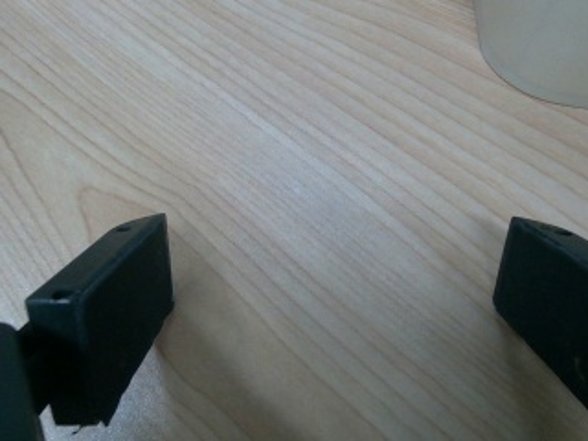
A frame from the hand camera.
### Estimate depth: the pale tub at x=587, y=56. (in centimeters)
It's about 11.6 cm away.

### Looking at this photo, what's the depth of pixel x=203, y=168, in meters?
The depth is 0.118 m.

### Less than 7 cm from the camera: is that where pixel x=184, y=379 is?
no

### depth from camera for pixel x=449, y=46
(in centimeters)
It's roughly 14.1 cm from the lens.

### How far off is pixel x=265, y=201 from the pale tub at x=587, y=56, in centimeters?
They're about 10.3 cm apart.

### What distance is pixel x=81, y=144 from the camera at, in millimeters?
About 121 mm.

